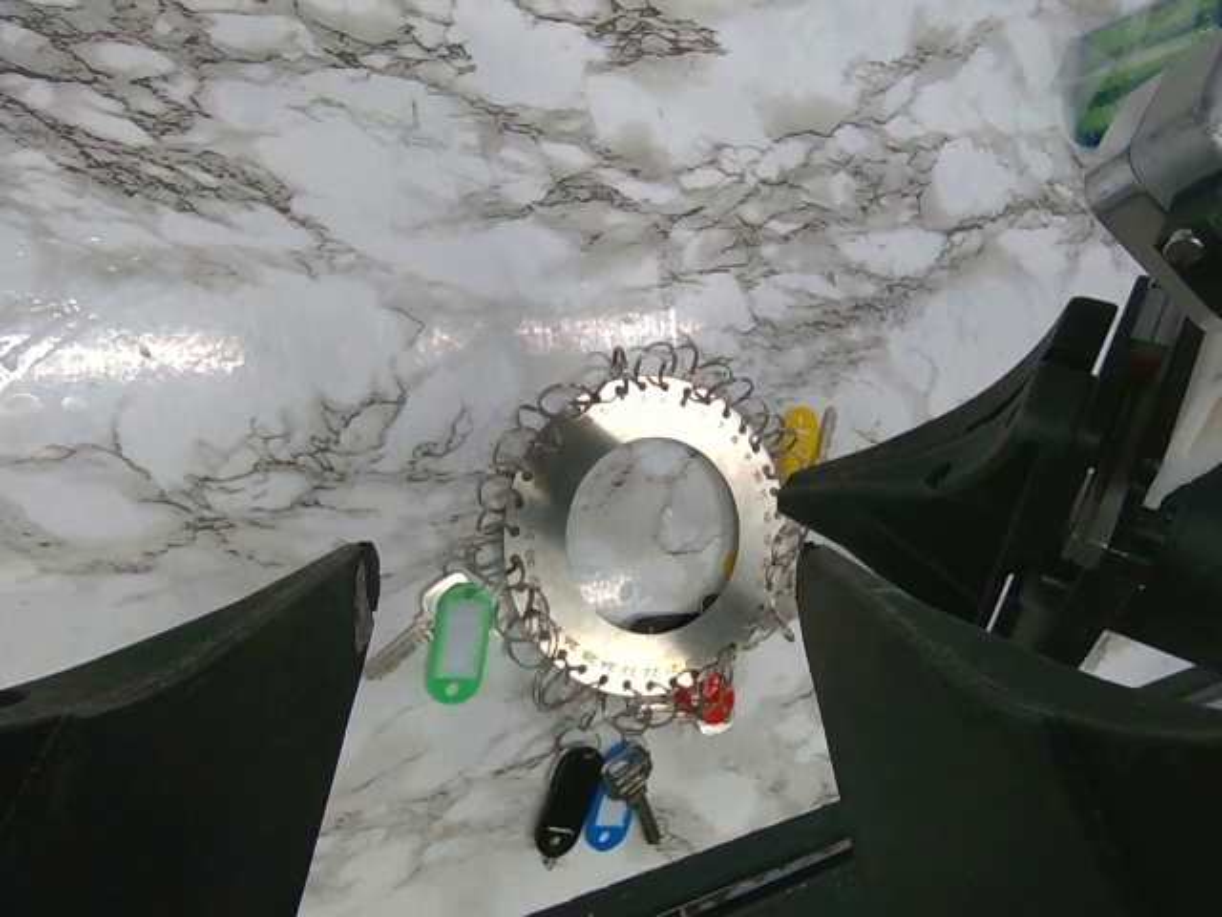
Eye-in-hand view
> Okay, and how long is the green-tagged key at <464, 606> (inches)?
1.9 in
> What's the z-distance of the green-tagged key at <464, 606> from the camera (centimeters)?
29.9 cm
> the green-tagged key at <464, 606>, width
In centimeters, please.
2.1 cm
